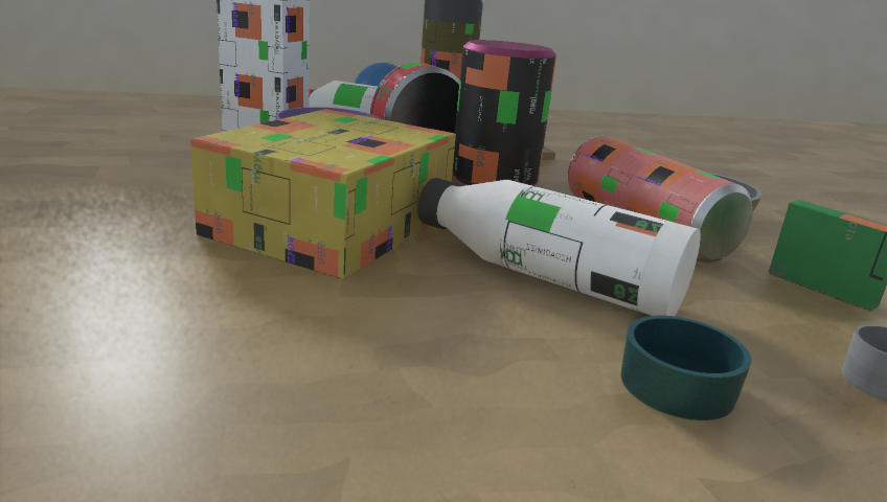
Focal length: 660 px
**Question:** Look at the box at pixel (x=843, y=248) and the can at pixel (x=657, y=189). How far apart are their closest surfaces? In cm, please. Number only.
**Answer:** 2.0

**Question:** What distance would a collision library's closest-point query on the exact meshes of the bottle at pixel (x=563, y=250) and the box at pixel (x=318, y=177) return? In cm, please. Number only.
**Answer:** 0.6

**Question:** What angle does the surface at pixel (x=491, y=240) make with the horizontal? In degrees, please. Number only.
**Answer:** 83

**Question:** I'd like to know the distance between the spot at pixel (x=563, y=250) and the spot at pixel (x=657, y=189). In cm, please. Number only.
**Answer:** 12.1

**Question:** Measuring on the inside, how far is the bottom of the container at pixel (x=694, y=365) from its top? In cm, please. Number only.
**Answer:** 1.7

